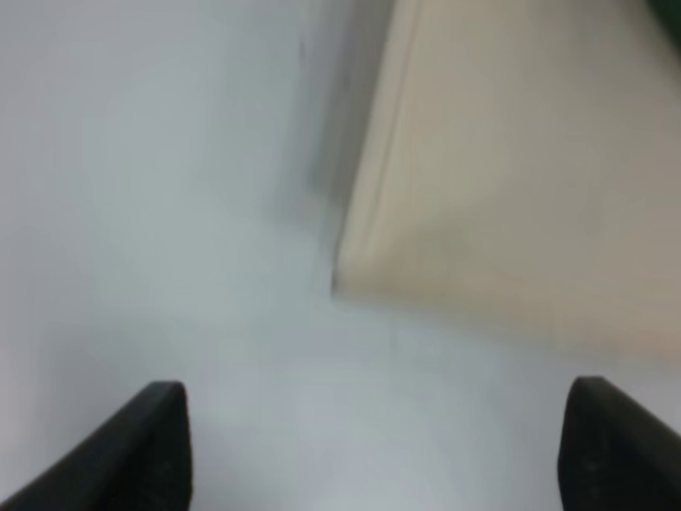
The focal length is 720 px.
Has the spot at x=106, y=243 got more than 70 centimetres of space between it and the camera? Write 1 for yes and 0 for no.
0
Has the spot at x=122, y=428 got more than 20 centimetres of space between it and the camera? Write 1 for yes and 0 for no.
0
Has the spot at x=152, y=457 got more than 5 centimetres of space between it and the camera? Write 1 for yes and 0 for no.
1
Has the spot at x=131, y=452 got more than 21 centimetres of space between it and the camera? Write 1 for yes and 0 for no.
0
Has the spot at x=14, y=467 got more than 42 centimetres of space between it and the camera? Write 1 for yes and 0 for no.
0
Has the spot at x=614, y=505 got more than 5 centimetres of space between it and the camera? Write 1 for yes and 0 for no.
1
